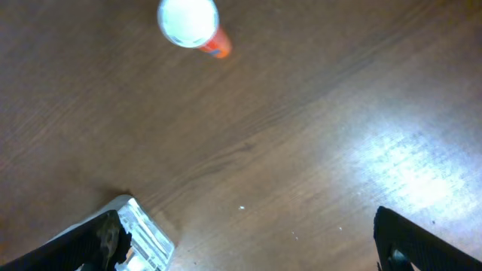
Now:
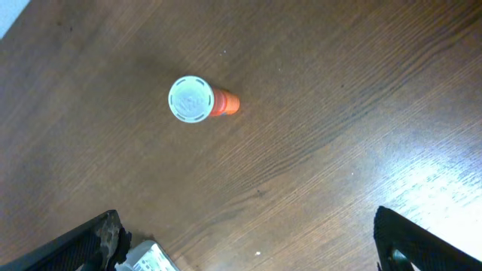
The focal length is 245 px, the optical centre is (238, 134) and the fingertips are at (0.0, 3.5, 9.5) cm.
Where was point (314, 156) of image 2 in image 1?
[307, 109]
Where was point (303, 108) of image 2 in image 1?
[300, 56]
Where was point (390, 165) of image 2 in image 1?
[380, 121]
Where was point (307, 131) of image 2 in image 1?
[302, 82]
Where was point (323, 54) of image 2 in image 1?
out of view
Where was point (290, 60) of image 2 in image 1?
[289, 1]
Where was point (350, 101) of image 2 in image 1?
[349, 51]
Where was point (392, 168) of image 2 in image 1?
[382, 124]
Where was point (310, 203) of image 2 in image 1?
[299, 158]
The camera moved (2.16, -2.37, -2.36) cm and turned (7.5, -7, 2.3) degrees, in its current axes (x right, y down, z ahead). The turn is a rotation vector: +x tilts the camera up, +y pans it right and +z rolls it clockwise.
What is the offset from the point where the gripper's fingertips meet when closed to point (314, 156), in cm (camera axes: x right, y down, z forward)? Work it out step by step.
Same point in image 1: (307, 109)
Lens distortion: small
Without the rotation = (307, 109) rotated by (-7.5, 7, -2.3) degrees = (340, 137)
Disparity in x = 340 - 314 = 26 px
Pixels from centre = 340 - 238 = 102 px
Depth = (focal length * move right - pixels from centre * move ahead) / disparity = (245 * 2.16 - 102 * (-2.36)) / 26 = (529.2 - (-240.72)) / 26 = 769.92 / 26 = 29.6 cm
Right of the camera = (x - centre x) * depth / focal length = (314 - 238) * 29.6 / 245 = 9.2 cm
Down from the camera = (y - centre y) * depth / focal length = (156 - 134) * 29.6 / 245 = 2.7 cm
From the fingertips = (right, down, depth) - fingertips = (9.2, 2.7, 29.6) - (0.0, 3.5, 9.5) = (9.2, -0.8, 20.1) cm
Between the fingers? no
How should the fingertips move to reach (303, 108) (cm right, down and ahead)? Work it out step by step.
Same point in image 1: (300, 56)
Lens distortion: small
Without the rotation = (300, 56) rotated by (-7.5, 7, -2.3) degrees = (328, 85)
Disparity in x = 328 - 303 = 25 px
Pixels from centre = 328 - 238 = 90 px
Depth = (focal length * move right - pixels from centre * move ahead) / disparity = (245 * 2.16 - 90 * (-2.36)) / 25 = (529.2 - (-212.4)) / 25 = 741.6 / 25 = 29.7 cm
Right of the camera = (x - centre x) * depth / focal length = (303 - 238) * 29.7 / 245 = 7.9 cm
Down from the camera = (y - centre y) * depth / focal length = (108 - 134) * 29.7 / 245 = -3.2 cm
From the fingertips = (right, down, depth) - fingertips = (7.9, -3.2, 29.7) - (0.0, 3.5, 9.5) = (7.9, -6.7, 20.2) cm
Between the fingers? no
